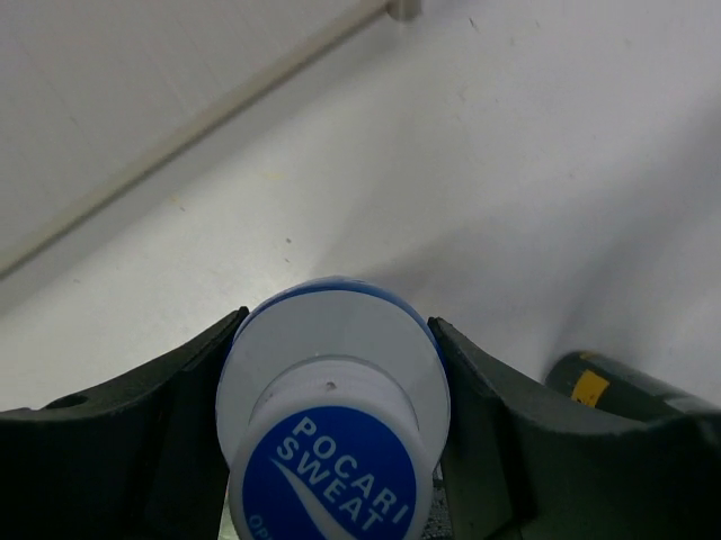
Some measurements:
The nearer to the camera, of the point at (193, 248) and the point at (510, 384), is the point at (510, 384).
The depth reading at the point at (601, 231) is 0.285 meters.
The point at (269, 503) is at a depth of 0.072 meters.
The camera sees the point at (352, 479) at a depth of 0.071 meters.
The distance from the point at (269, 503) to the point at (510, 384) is 0.051 meters.
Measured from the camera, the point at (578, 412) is 0.072 meters away.
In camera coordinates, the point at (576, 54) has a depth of 0.290 meters.
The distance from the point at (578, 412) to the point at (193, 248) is 0.279 meters.
